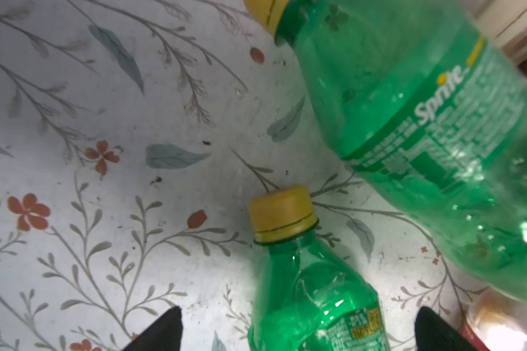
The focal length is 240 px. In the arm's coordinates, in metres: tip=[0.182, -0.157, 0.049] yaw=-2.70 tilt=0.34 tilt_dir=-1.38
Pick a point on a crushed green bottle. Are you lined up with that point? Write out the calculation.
Crushed green bottle: pixel (320, 322)
Spot straight below the gripper: (294, 317)
Gap right in the image ≈ 0.010 m
Gap up in the image ≈ -0.002 m
Image right, in the arm's axes = (cos(yaw), sin(yaw)) = (cos(-2.70), sin(-2.70)) = (-0.904, -0.427)
Image up, in the arm's axes = (-sin(yaw), cos(yaw)) = (0.427, -0.904)
Move = gap right × image right + gap up × image up = 0.010 × (-0.904, -0.427) + (-0.002) × (0.427, -0.904) = (-0.010, -0.002) m
Goal = tip + move = (0.182, -0.157) + (-0.010, -0.002) = (0.172, -0.159) m
Distance to move = √((-0.010)² + (-0.002)²) = 0.010 m
Lined up (within 0.02 m)? 0.010 < 0.02, so yes
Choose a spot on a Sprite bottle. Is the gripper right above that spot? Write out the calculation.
Sprite bottle: pixel (434, 129)
Spot straight below the gripper: (294, 317)
Gap right in the image ≈ 0.038 m
Gap up in the image ≈ 0.069 m
Image right, in the arm's axes = (cos(yaw), sin(yaw)) = (cos(-2.70), sin(-2.70)) = (-0.904, -0.427)
Image up, in the arm's axes = (-sin(yaw), cos(yaw)) = (0.427, -0.904)
Move = gap right × image right + gap up × image up = 0.038 × (-0.904, -0.427) + 0.069 × (0.427, -0.904) = (-0.005, -0.079) m
Goal = tip + move = (0.182, -0.157) + (-0.005, -0.079) = (0.177, -0.236) m
Distance to move = √((-0.005)² + (-0.079)²) = 0.079 m
Lined up (within 0.02 m)? 0.079 ≥ 0.02, so no
